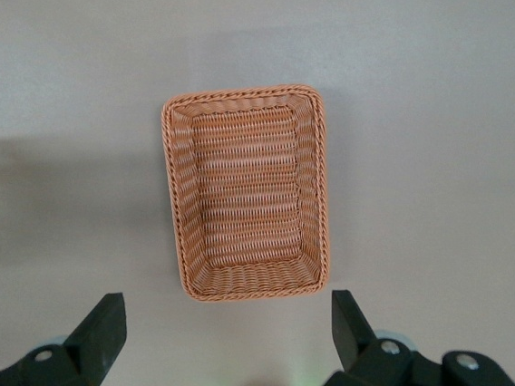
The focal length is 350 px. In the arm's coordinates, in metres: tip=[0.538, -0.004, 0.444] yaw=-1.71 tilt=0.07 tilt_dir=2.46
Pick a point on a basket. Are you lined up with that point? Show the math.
Basket: at (245, 149)
Where the gripper would land: (253, 159)
Error right in the picture ≈ -0.013 m
Error up in the picture ≈ 0.015 m
Picture right, in the arm's axes = (cos(yaw), sin(yaw)) = (cos(-1.71), sin(-1.71)) = (-0.139, -0.990)
Picture up, in the arm's axes = (-sin(yaw), cos(yaw)) = (0.990, -0.139)
Move = error right × picture right + error up × picture up = -0.013 × (-0.139, -0.990) + 0.015 × (0.990, -0.139) = (0.017, 0.011) m
Target = tip + move = (0.538, -0.004) + (0.017, 0.011) = (0.555, 0.007) m
Length of the move = √(0.017² + 0.011²) = 0.02025 m
Lined up (within 0.02 m)? 0.02025 ≥ 0.02, so no
